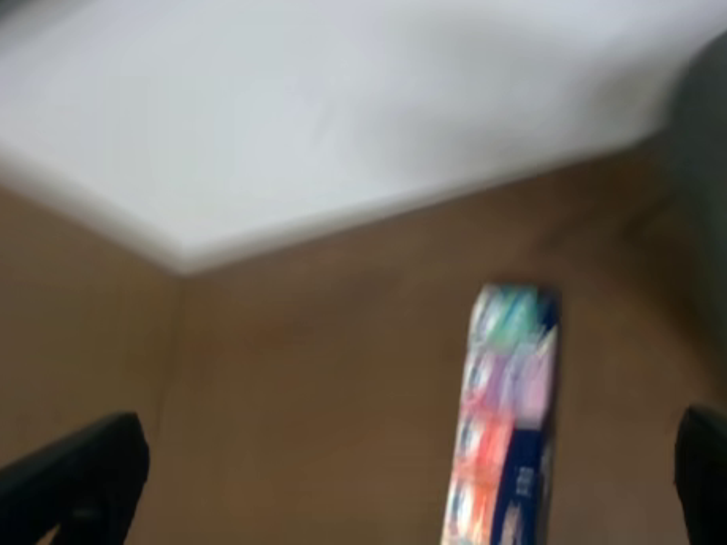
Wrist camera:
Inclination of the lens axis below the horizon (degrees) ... 52°
